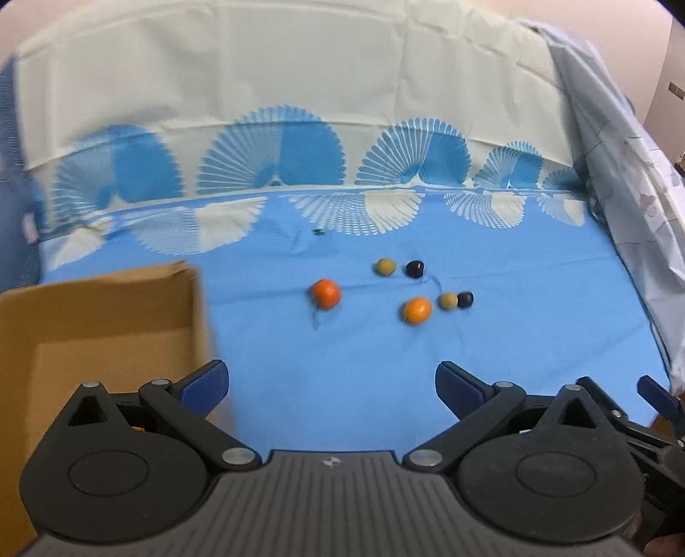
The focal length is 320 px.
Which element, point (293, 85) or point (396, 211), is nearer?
point (293, 85)

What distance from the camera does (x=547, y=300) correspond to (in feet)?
1.576

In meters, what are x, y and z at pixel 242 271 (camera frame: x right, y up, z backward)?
(-0.134, 0.021, -0.449)

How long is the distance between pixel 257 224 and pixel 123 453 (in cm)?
47.7

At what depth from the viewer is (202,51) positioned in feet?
1.204

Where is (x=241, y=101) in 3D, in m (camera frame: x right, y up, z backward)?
(-0.152, 0.304, -0.444)

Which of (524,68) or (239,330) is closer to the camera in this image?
(239,330)

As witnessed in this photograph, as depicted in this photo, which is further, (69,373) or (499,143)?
(499,143)

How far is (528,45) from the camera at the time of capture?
1.574 feet

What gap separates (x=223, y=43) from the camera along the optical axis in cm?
37.0

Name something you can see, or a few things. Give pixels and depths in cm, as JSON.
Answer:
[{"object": "cardboard box", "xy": [99, 300], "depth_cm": 27.8}]

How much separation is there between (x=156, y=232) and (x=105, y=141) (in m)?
0.192

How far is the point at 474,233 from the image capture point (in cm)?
56.7

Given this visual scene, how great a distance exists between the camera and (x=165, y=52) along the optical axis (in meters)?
0.345

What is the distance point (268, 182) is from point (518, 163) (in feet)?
2.043

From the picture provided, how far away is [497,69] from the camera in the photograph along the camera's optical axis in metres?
0.507

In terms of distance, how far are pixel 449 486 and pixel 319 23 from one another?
0.584 metres

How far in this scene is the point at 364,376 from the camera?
0.370 meters
